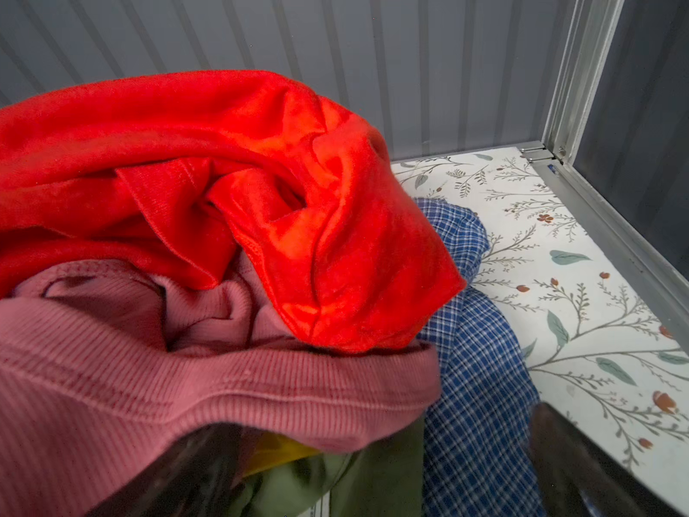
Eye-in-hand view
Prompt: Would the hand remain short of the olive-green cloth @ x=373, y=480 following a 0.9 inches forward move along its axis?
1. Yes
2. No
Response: 2

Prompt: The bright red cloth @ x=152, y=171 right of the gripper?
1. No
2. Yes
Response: 1

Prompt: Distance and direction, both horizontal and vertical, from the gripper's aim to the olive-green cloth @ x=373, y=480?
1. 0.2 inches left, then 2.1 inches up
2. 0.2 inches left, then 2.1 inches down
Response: 2

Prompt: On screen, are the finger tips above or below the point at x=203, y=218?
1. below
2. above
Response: 1

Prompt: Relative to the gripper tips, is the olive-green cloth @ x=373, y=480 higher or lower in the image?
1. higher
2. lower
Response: 2

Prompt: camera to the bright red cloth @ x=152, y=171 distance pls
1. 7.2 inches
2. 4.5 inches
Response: 2

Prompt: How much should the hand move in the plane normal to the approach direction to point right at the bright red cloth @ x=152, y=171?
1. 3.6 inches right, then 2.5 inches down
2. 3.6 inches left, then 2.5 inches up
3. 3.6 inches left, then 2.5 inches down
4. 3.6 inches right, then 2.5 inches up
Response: 2

